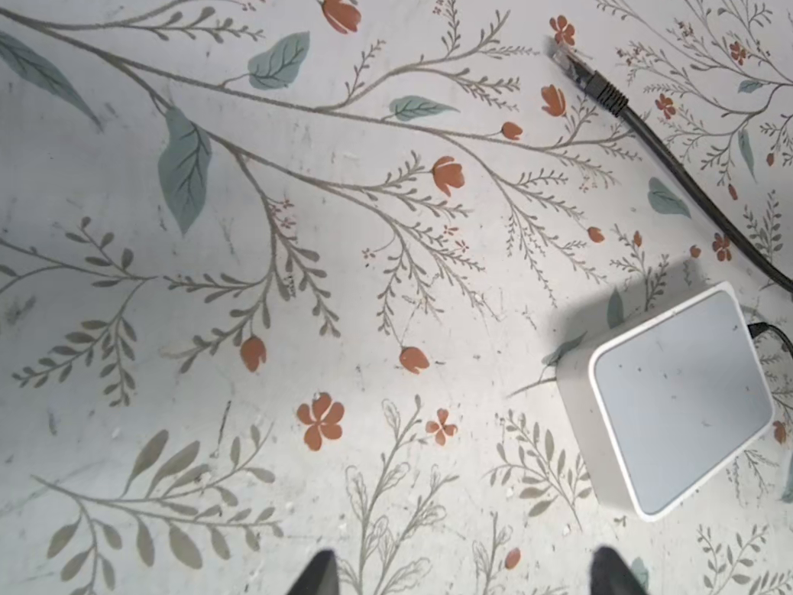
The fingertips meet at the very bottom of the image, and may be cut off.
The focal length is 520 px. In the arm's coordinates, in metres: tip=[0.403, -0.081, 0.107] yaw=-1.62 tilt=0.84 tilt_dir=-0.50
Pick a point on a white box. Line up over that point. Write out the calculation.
White box: pixel (664, 388)
Going straight down, the gripper lands at: (339, 517)
Offset right in the image ≈ 0.133 m
Offset up in the image ≈ 0.043 m
Image right, in the arm's axes = (cos(yaw), sin(yaw)) = (cos(-1.62), sin(-1.62)) = (-0.049, -0.999)
Image up, in the arm's axes = (-sin(yaw), cos(yaw)) = (0.999, -0.049)
Move = offset right × image right + offset up × image up = 0.133 × (-0.049, -0.999) + 0.043 × (0.999, -0.049) = (0.036, -0.135) m
Target = tip + move = (0.403, -0.081) + (0.036, -0.135) = (0.439, -0.216) m
Distance to move = √(0.036² + (-0.135)²) = 0.140 m
Lined up before the move (within 0.02 m)? 0.140 ≥ 0.02, so no
